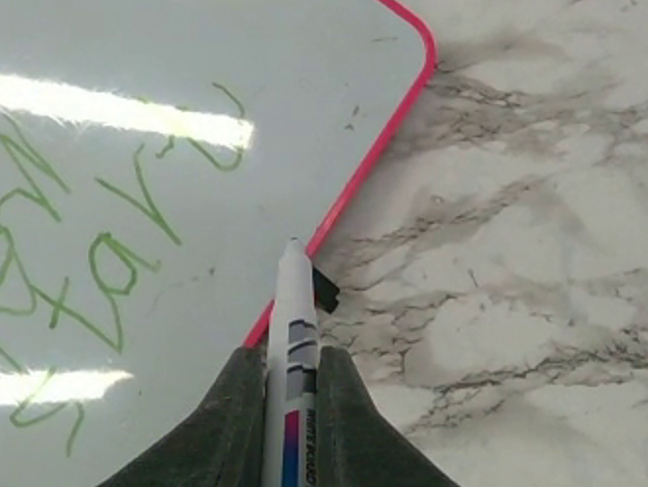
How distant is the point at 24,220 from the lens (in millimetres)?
391

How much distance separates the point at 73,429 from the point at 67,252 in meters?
0.09

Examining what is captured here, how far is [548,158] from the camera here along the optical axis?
437 mm

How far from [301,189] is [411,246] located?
0.07m

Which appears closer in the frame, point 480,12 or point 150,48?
point 150,48

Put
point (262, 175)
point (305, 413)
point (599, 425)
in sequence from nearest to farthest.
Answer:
point (305, 413) < point (599, 425) < point (262, 175)

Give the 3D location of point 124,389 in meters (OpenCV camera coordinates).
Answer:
(-0.101, 0.075, 0.391)

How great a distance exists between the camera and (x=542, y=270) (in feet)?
1.35

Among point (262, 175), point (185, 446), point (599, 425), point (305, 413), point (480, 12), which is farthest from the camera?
point (480, 12)

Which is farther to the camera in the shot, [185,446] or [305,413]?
[305,413]

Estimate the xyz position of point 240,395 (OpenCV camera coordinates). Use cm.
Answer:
(-1.3, 2.4, 12.0)

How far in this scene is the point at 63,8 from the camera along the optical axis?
1.334 feet

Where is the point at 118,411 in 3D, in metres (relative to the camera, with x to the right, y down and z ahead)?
(-0.104, 0.085, 0.389)

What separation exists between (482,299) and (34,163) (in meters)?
0.24

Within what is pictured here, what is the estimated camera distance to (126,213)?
40.1 centimetres

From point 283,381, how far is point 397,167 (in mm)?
330

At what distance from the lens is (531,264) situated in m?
0.42

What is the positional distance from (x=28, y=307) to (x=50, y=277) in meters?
0.02

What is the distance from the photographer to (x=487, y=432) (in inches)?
15.23

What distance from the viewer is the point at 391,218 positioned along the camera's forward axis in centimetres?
44.7

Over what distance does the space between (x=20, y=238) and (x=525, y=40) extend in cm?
31.2

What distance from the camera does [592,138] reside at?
43.6 cm

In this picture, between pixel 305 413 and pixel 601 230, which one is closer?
pixel 305 413
